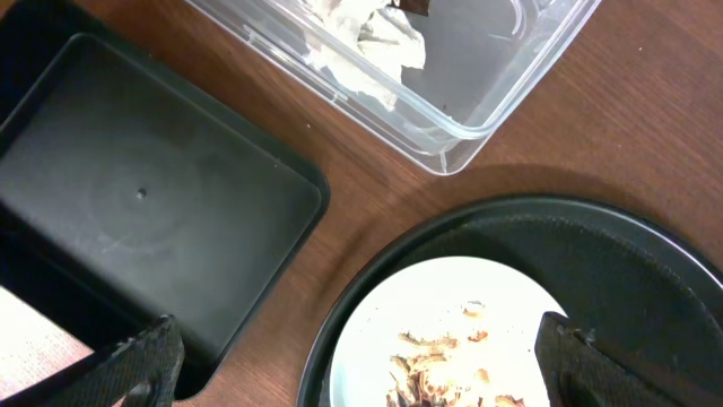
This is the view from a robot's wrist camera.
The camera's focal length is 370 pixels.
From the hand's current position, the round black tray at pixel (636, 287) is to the right.
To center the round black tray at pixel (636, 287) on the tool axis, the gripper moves 0.22 meters right and 0.11 meters down.
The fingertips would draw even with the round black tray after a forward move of 0.16 meters.
